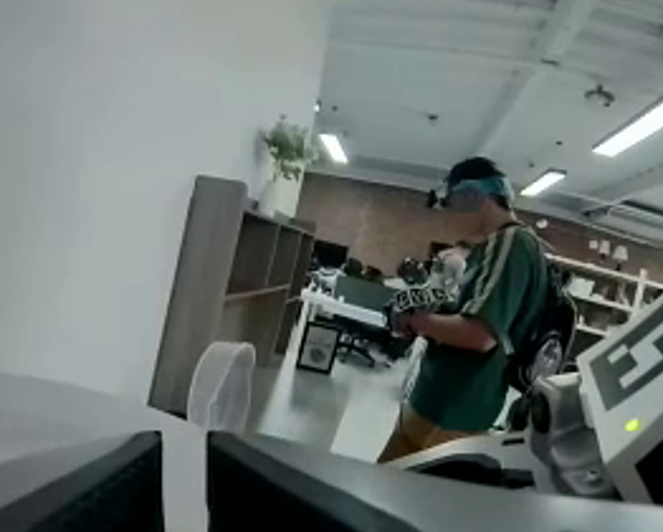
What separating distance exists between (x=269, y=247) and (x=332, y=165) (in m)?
4.018

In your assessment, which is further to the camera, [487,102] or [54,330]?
[487,102]

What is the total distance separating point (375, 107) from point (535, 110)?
1.616 m

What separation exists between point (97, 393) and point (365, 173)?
15.865 ft

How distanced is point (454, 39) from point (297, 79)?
1.945 metres

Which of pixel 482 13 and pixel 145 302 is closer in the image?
pixel 145 302

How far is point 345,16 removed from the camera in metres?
2.646

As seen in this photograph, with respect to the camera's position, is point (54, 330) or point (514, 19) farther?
point (514, 19)

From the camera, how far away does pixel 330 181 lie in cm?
493.2

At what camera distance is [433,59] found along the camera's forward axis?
3.091 metres

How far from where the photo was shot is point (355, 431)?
2726mm

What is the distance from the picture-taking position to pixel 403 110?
4224mm

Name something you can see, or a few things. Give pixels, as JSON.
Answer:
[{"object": "container", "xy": [221, 381]}]

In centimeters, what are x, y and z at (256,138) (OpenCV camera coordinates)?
(-22.0, -40.6, 116.2)

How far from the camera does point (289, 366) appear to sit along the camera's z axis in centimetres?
156.2

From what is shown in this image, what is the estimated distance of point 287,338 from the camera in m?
1.649

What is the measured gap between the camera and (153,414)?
0.303m

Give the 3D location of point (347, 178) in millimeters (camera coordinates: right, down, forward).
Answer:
(233, -1100, 4930)
